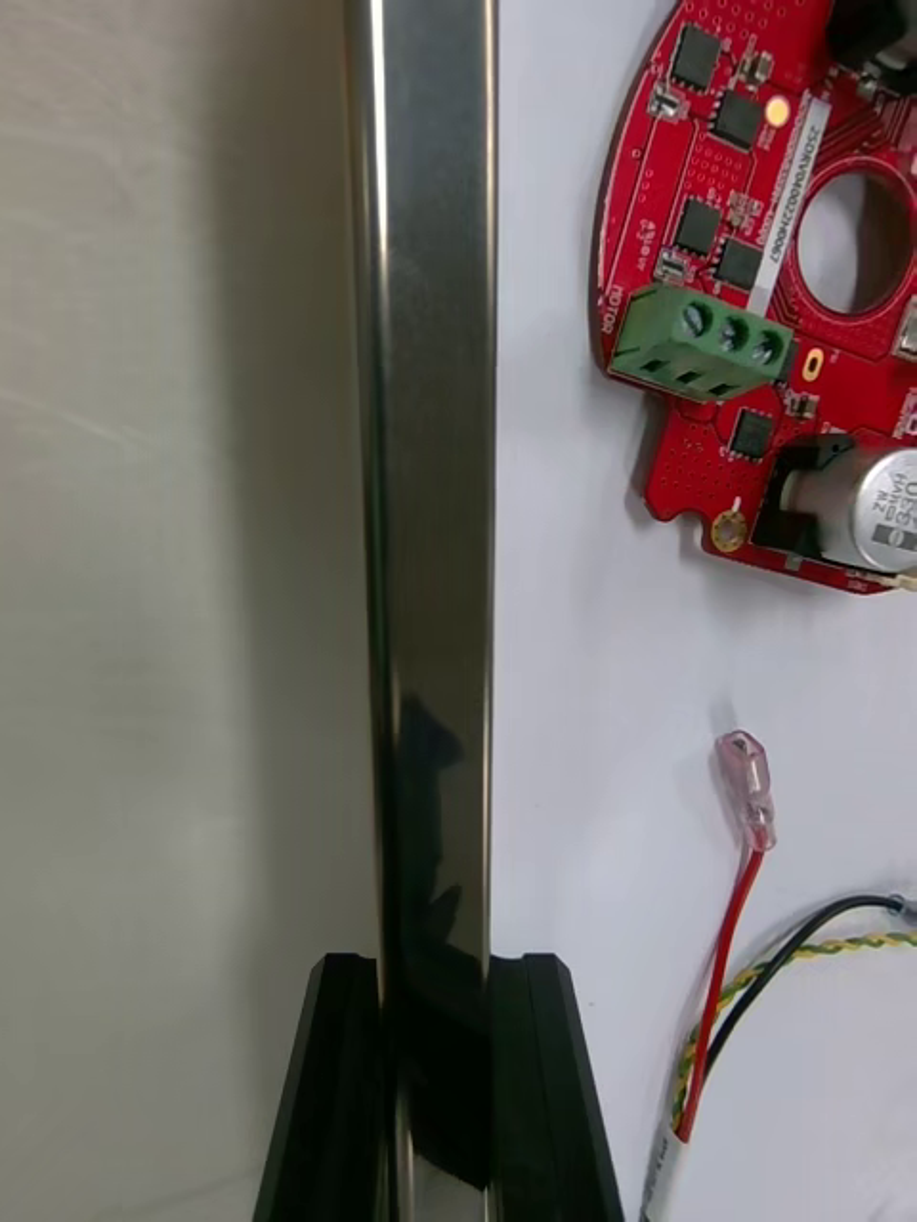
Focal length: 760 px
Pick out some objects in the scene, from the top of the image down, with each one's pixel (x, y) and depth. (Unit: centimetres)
red circuit board: [713, 461]; 13.3 cm
cable with colored wires: [761, 974]; 17.6 cm

